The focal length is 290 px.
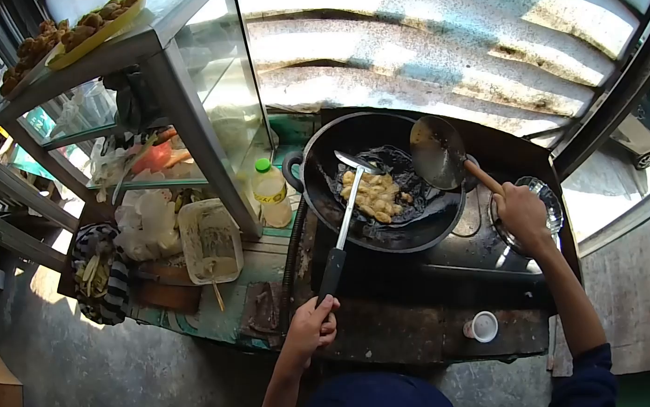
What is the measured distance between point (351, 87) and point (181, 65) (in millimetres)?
466

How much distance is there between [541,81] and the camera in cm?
50.6

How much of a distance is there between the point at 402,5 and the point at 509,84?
0.321 meters

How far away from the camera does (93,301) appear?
1.848 ft

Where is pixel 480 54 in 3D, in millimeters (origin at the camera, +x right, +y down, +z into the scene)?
(331, -336, 497)

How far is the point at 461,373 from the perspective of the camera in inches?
46.53

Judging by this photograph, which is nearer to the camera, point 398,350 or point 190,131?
point 190,131

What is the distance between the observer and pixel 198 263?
0.678 m

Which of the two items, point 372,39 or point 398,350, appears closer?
point 372,39

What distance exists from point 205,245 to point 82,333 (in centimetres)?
153.9

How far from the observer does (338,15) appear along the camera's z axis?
496 mm

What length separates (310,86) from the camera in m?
0.692

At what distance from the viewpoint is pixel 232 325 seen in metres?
0.634

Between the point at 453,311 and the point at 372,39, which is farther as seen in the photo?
the point at 453,311

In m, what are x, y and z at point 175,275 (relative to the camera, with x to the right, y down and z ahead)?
(-0.407, 0.184, 0.684)

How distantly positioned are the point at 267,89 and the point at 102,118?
19.28 inches

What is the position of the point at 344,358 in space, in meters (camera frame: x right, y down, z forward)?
(0.046, 0.360, 0.598)

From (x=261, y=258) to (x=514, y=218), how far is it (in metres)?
0.590

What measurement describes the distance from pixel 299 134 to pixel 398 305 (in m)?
0.579

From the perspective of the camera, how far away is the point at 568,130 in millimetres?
617

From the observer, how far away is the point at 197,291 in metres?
0.676
